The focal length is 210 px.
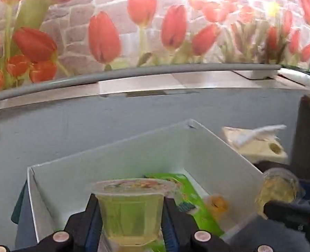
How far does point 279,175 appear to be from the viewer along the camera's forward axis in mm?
171

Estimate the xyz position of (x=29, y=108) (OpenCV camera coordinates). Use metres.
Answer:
(-0.271, -0.042, 0.408)

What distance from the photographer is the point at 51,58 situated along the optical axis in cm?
35.1

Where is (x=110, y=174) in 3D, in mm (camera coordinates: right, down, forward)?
(-72, 79, 334)

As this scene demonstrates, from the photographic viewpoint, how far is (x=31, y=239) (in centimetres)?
26.9

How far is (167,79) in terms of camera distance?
1.764 ft

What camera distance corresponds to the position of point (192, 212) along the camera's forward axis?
300 mm

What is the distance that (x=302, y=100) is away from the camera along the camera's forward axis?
617 millimetres

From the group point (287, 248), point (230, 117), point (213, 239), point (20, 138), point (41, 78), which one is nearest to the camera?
point (213, 239)

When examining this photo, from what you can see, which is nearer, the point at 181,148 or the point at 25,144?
the point at 181,148

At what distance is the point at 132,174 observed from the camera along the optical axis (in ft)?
1.182

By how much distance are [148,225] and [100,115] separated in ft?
1.274

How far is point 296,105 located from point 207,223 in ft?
1.924

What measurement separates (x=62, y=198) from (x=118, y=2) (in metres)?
0.357

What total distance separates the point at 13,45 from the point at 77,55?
0.415ft

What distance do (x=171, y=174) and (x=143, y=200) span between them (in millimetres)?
297

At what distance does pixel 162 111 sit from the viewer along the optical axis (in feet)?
1.643

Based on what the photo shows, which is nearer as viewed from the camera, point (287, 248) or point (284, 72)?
point (287, 248)

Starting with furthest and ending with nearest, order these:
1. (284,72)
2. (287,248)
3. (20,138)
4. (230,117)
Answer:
(284,72) → (230,117) → (20,138) → (287,248)

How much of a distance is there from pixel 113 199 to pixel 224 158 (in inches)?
10.61

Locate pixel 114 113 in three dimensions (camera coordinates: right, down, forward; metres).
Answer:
(-0.091, -0.028, 0.470)

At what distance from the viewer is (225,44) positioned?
47.2 cm
